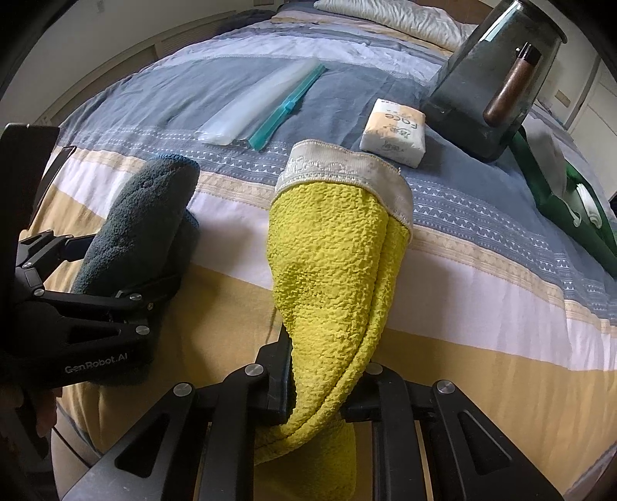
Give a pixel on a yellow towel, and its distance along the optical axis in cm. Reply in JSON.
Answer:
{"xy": [332, 262], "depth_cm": 7.9}

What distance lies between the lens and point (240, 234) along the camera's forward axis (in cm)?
13.8

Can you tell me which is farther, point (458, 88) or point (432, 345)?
point (458, 88)

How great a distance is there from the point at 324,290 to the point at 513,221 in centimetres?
19.0

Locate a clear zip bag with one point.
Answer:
(262,104)

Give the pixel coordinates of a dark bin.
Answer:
(498, 77)

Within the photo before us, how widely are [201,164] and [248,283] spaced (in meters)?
0.110

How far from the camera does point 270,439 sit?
6.5 cm

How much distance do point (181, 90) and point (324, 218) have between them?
341 millimetres

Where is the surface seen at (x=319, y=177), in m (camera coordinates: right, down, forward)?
(0.002, -0.034, 0.092)

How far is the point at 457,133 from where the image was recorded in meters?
0.194

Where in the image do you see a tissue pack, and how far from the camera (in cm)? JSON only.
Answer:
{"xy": [395, 135], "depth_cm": 15.0}

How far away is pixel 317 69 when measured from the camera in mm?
261

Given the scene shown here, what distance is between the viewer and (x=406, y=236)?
3.76 inches

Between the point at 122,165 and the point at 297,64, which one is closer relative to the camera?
the point at 122,165

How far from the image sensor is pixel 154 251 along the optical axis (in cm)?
11.1

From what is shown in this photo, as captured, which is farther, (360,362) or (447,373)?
(447,373)

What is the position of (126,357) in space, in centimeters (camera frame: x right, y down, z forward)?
(-9.5, 4.7, 8.9)

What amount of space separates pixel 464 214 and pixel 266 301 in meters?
0.148

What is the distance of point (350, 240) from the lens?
8.1 centimetres

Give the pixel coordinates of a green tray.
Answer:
[571,208]

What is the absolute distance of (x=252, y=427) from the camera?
5.9 cm
